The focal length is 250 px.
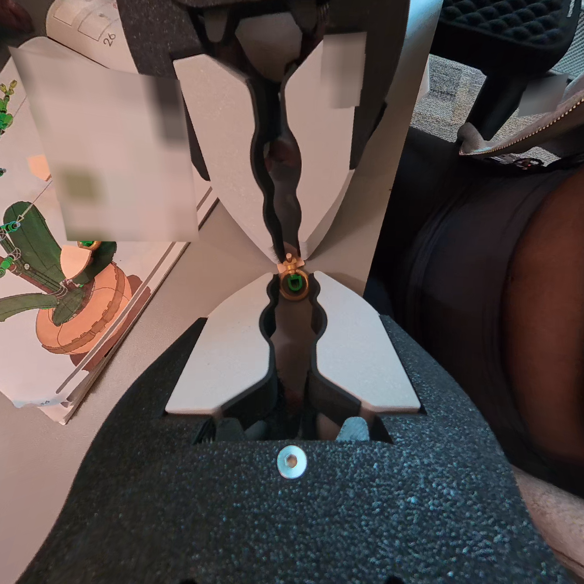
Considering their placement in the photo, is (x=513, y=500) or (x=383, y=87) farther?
(x=383, y=87)

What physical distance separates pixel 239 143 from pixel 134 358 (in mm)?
126

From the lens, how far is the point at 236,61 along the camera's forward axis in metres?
0.10

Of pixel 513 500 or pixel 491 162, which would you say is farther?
pixel 491 162

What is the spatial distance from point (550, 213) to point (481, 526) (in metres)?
0.22

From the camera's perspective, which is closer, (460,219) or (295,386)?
(295,386)

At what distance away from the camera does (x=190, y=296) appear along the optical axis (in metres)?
0.15

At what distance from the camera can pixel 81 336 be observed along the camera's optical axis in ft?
0.46

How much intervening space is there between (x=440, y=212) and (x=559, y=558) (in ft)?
0.88

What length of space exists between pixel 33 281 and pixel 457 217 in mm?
340

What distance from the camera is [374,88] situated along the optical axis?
8.8cm

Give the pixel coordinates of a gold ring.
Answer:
(293, 296)

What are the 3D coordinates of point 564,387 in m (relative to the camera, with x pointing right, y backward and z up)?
(0.170, -0.153, -0.060)

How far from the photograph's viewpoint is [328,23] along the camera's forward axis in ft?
0.26

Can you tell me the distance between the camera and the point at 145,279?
14.7 cm

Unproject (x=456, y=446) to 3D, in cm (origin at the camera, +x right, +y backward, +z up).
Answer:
(3.7, -5.5, -3.5)

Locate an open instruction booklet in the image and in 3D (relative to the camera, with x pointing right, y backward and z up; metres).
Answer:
(95,331), at (-0.113, -0.141, -0.023)

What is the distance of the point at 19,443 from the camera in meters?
0.13

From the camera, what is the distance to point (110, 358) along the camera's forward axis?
0.462 ft
